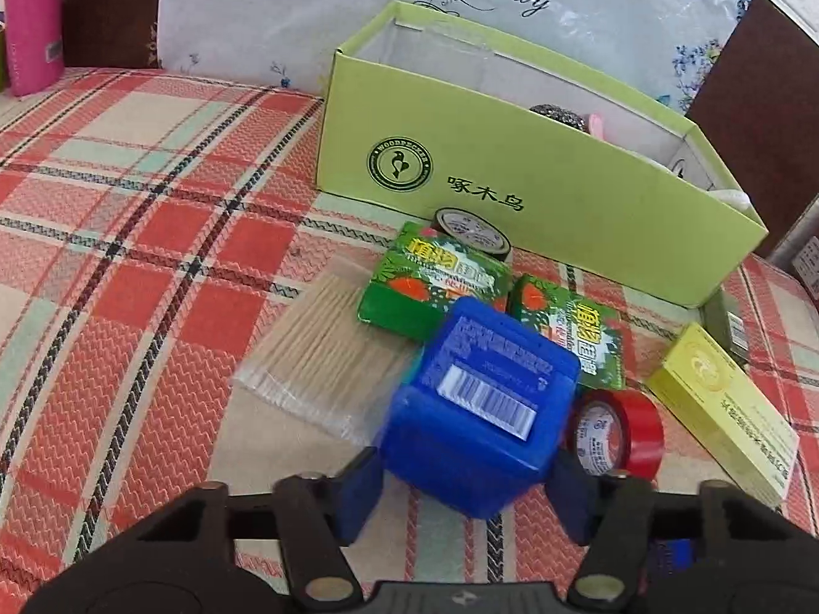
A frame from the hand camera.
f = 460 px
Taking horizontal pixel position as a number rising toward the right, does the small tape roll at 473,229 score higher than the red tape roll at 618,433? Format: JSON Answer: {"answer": "no"}
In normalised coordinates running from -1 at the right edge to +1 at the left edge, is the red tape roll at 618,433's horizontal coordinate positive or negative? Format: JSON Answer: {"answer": "negative"}
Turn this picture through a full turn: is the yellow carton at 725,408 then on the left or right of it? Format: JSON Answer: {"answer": "right"}
